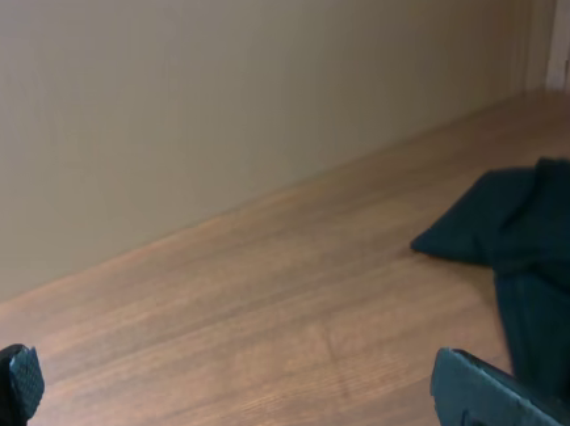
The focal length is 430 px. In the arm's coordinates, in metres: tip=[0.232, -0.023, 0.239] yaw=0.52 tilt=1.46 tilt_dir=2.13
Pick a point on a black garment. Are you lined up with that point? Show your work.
Black garment: pixel (553, 220)
Spot straight below the gripper: below the picture
Offset right in the picture ≈ 0.238 m
Offset up in the picture ≈ 0.279 m
Picture right, in the arm's axes = (cos(yaw), sin(yaw)) = (cos(0.52), sin(0.52)) = (0.868, 0.497)
Picture up, in the arm's axes = (-sin(yaw), cos(yaw)) = (-0.497, 0.868)
Move = offset right × picture right + offset up × picture up = 0.238 × (0.868, 0.497) + 0.279 × (-0.497, 0.868) = (0.068, 0.360) m
Target = tip + move = (0.232, -0.023) + (0.068, 0.360) = (0.300, 0.337) m
Length of the move = √(0.068² + 0.360²) = 0.366 m
Lined up (within 0.02 m)? 0.366 ≥ 0.02, so no
